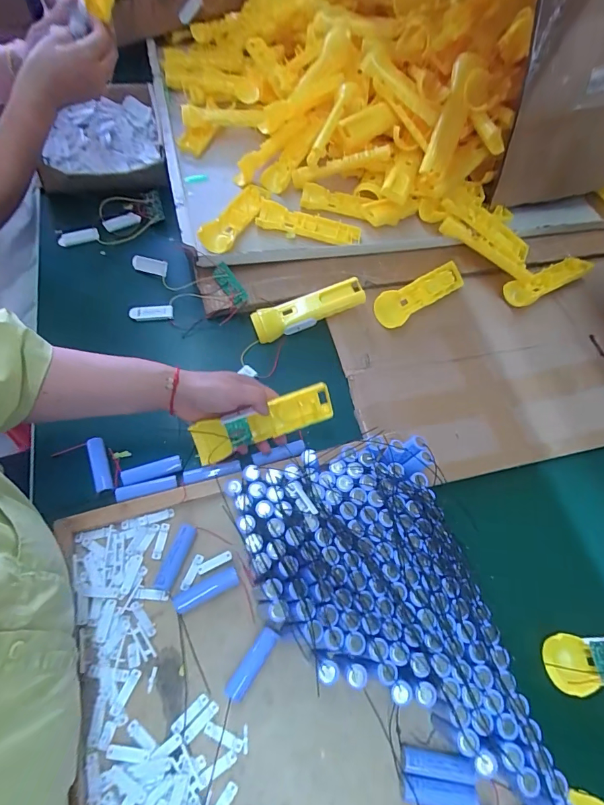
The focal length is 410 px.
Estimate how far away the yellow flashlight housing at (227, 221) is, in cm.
62.3
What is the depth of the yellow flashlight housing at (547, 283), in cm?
66.2
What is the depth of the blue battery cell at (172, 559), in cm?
43.0
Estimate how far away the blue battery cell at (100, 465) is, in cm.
47.3
